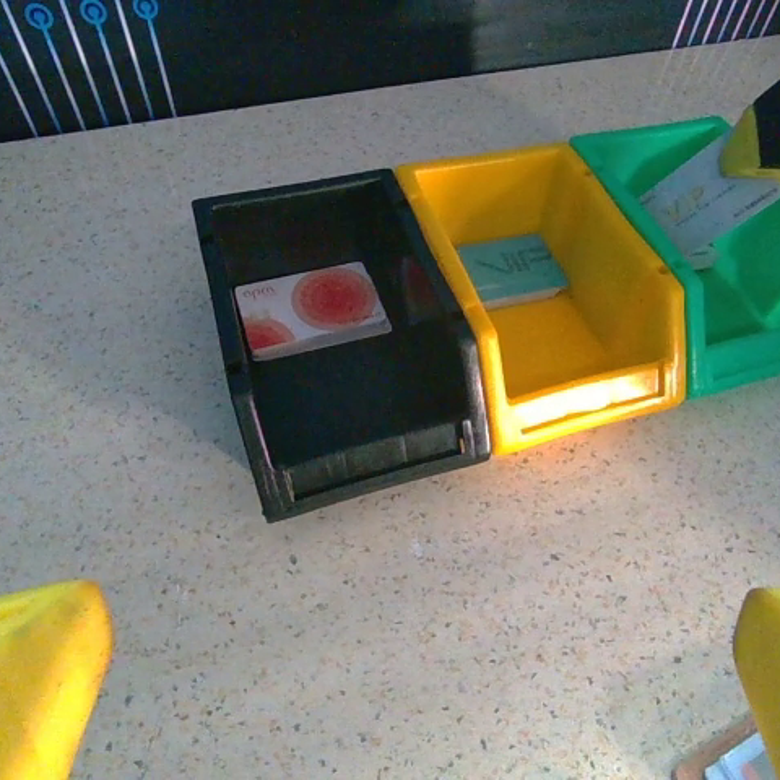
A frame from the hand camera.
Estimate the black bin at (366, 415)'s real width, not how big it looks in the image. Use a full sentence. To fit around the black bin at (366, 415), the fingers should spread 11.9 centimeters.
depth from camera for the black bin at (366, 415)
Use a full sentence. From the lens, the black bin at (366, 415) is about 36.7 centimeters away.
